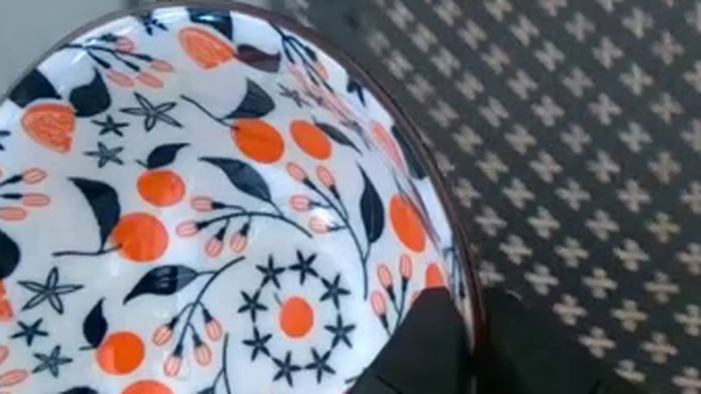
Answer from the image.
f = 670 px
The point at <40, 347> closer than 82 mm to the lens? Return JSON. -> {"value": false}
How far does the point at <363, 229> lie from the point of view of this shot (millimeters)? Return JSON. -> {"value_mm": 144}
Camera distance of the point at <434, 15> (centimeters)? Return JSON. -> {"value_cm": 20.7}
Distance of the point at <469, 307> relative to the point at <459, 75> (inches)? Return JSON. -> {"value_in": 4.8}
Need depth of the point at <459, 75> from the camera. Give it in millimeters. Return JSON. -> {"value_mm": 202}
